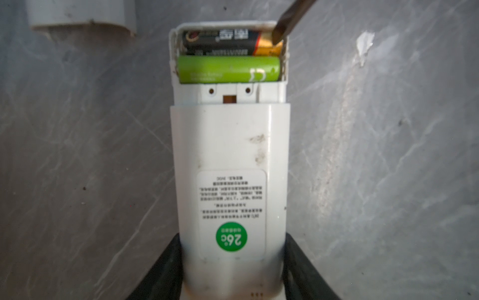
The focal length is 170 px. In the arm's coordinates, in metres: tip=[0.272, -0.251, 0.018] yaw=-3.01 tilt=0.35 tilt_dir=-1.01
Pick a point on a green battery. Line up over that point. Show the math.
Green battery: pixel (198, 69)
Going straight down, the gripper lands at: (232, 244)
Gap right in the image ≈ -0.012 m
Gap up in the image ≈ 0.083 m
Image right, in the arm's axes = (cos(yaw), sin(yaw)) = (cos(-3.01), sin(-3.01)) = (-0.991, -0.131)
Image up, in the arm's axes = (-sin(yaw), cos(yaw)) = (0.131, -0.991)
Move = gap right × image right + gap up × image up = -0.012 × (-0.991, -0.131) + 0.083 × (0.131, -0.991) = (0.023, -0.081) m
Goal = tip + move = (0.272, -0.251) + (0.023, -0.081) = (0.295, -0.332) m
Distance to move = √(0.023² + (-0.081)²) = 0.084 m
Lined up to begin with (within 0.02 m)? 0.084 ≥ 0.02, so no
